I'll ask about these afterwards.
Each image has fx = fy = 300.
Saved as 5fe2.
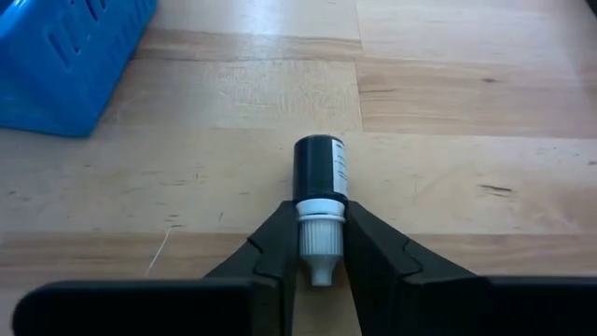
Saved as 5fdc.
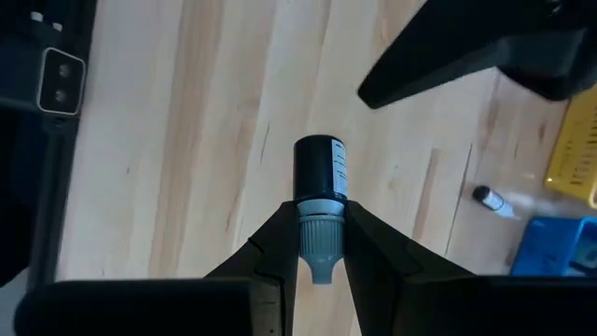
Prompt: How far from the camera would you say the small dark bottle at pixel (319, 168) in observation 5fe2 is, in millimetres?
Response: 98

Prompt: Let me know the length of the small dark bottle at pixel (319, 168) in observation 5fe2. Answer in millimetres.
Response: 48

